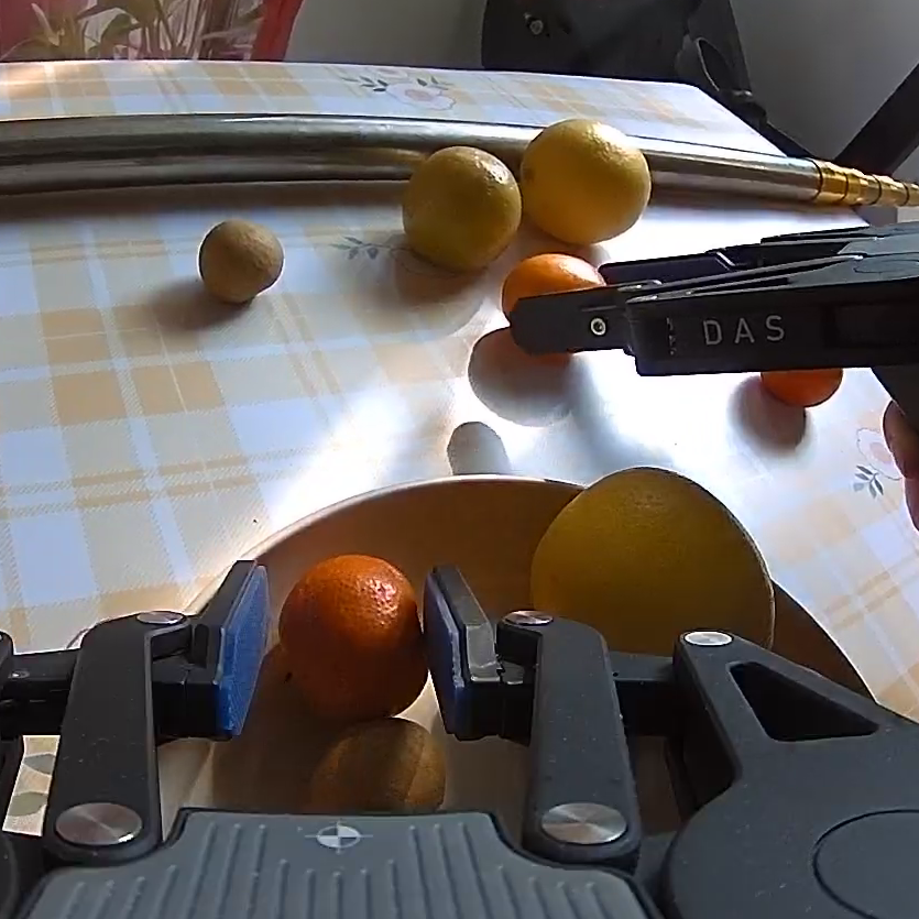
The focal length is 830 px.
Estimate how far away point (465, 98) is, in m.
0.459
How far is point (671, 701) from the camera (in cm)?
9.0
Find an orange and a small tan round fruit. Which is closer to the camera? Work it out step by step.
Orange: at (352, 628), depth ≈ 13.5 cm
Small tan round fruit: at (242, 255), depth ≈ 26.1 cm
Compare the depths: 13.5 < 26.1
Closer: orange
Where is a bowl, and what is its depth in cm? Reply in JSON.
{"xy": [474, 524], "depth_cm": 19.9}
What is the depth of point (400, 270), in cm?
31.0
